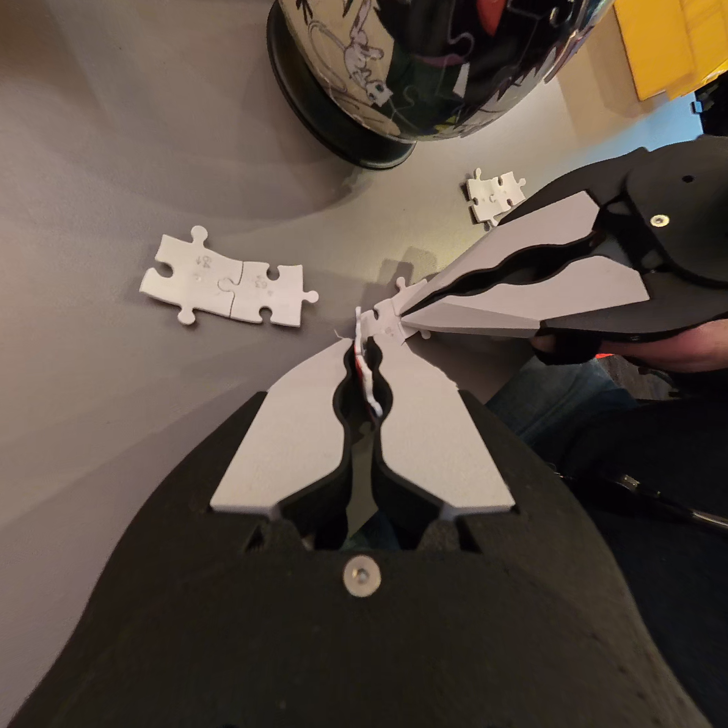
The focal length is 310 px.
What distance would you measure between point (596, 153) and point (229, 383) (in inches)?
16.98

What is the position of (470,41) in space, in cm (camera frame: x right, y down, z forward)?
(3.2, -9.8, 9.3)

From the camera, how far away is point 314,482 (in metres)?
0.067

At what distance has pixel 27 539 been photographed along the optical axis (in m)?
0.094

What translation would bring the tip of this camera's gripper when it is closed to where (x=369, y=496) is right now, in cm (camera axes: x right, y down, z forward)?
(0.2, 7.8, 1.4)

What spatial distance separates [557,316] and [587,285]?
1.9cm

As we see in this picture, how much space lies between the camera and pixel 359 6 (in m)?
0.091

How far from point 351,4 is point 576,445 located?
0.962 ft

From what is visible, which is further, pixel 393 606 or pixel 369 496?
pixel 369 496

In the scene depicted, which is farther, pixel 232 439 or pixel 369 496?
pixel 369 496

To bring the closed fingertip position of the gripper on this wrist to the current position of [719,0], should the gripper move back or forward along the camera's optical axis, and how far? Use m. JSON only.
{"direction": "forward", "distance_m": 0.182}

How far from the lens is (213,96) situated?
0.132 meters

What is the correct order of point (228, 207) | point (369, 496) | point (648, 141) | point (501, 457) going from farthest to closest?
point (648, 141)
point (369, 496)
point (228, 207)
point (501, 457)

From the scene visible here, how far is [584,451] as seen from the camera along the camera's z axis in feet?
0.781

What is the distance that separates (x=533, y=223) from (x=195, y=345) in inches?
6.58

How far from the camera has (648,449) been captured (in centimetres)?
21.0

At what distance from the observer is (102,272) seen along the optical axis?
108 mm

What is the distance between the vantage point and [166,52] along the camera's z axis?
123mm

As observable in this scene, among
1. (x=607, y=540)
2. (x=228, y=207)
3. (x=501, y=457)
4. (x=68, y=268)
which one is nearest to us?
(x=501, y=457)

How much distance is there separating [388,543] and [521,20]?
27.3 centimetres

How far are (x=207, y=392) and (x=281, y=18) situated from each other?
177 millimetres

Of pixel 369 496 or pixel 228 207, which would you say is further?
pixel 369 496

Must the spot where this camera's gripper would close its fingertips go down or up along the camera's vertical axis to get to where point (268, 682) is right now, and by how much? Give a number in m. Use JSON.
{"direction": "down", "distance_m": 0.051}

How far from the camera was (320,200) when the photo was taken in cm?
15.5

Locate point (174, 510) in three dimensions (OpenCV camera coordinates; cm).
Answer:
(-3.9, 3.0, 6.2)

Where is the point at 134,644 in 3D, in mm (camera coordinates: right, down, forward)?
(-32, 39, 42)

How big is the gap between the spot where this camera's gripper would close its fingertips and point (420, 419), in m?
0.066
